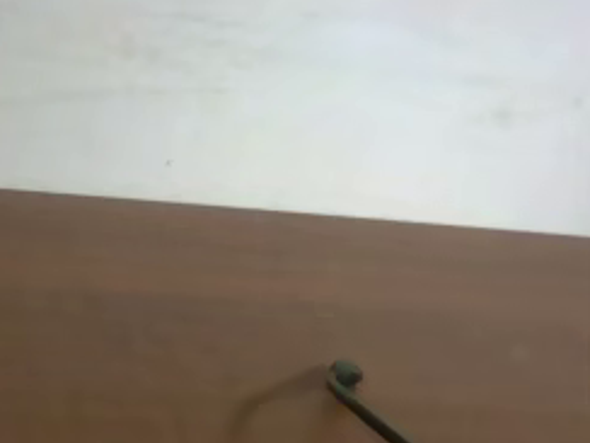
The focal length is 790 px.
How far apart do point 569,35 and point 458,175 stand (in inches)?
5.06

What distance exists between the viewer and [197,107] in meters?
0.61

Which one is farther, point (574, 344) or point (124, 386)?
point (574, 344)

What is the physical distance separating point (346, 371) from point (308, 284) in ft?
0.36

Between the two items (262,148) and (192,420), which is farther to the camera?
(262,148)

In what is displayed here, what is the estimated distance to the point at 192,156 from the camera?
0.62 meters

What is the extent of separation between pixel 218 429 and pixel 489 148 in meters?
0.40

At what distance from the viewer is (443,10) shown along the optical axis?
2.090 ft

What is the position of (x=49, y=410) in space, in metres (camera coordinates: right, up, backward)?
(-0.119, -0.092, -0.366)

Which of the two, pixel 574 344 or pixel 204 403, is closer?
pixel 204 403

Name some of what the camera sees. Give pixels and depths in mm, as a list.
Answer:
- pale wall (54, 8): 542 mm

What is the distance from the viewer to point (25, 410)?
36.1cm

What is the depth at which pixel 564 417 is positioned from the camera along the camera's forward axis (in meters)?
0.48

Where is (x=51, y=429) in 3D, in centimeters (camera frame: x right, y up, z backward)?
(-11.4, -9.9, -35.4)

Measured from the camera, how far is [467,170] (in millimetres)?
702

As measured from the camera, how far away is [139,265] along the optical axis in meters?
0.53

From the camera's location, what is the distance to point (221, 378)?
0.43 meters

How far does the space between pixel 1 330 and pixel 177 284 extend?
0.432ft
